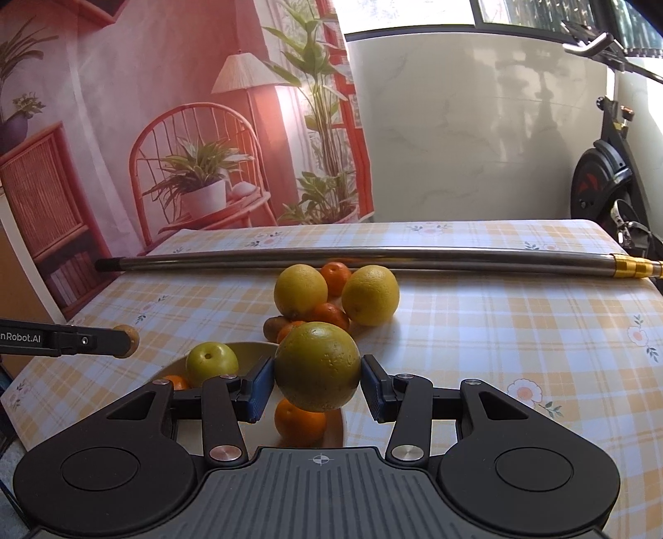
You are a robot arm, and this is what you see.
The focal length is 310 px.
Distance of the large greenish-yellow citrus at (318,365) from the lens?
approximately 12.1 cm

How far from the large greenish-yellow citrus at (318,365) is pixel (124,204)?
approximately 79.2 cm

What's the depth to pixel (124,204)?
approximately 67.4 cm

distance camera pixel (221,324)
approximately 35.1 cm

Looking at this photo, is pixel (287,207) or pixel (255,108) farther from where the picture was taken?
pixel (287,207)

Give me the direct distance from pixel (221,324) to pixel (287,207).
approximately 76.0 cm

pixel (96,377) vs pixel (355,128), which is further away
pixel (355,128)

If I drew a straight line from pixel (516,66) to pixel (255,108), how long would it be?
approximately 111.1 cm

